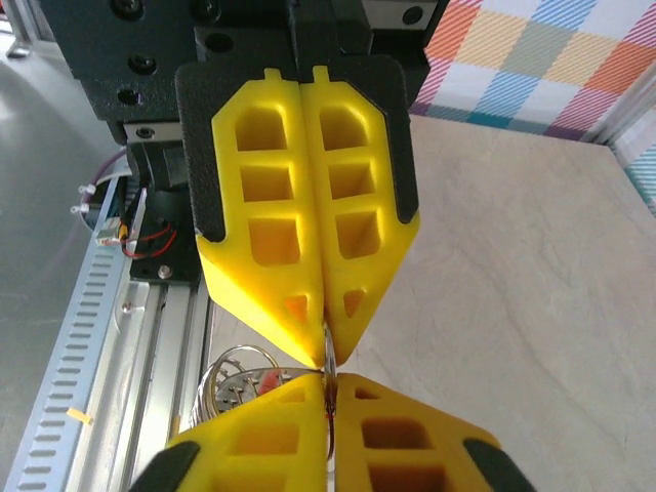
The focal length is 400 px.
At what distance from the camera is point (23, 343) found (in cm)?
35.8

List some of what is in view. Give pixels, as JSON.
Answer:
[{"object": "small red key", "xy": [270, 381]}]

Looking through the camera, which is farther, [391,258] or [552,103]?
[552,103]

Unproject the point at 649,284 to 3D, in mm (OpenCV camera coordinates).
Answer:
(475, 54, 581)

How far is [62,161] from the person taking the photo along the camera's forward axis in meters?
0.477

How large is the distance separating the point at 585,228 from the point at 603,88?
306 mm

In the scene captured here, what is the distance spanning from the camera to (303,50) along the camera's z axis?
9.1 cm

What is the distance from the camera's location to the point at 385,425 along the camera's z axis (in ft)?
0.235

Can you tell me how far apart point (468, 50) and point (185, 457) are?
0.742 m

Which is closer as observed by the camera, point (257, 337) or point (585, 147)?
point (257, 337)

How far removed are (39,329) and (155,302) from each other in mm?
101

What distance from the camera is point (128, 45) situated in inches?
3.69

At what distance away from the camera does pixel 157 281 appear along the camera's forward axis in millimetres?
411

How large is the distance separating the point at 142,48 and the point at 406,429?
0.102 m

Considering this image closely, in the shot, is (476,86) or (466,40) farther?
(476,86)

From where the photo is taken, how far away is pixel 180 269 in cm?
42.1

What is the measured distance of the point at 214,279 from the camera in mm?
87

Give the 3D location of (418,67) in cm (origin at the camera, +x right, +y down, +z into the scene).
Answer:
(3.1, -5.8, 13.0)
